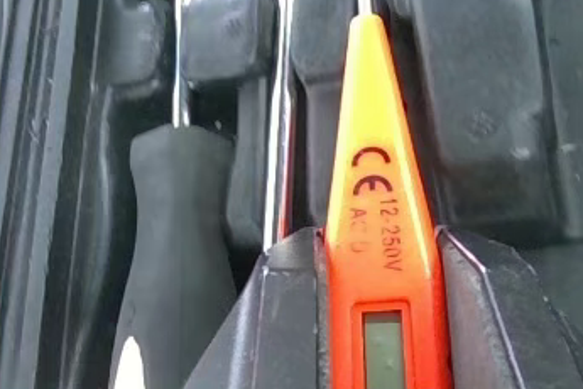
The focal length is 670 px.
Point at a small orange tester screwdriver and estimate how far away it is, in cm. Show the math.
Position in the image: (377, 335)
Opposite edges: (329, 272), (440, 271)
Apparent size = √((440 − 329)² + (272 − 271)²) = 111 px
True size ≈ 1.5 cm
Depth = focal length × true size / apparent size = 670 × 1.5 / 111 = 9.1 cm
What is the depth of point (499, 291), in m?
0.077
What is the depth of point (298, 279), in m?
0.085
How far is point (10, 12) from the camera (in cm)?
13.8
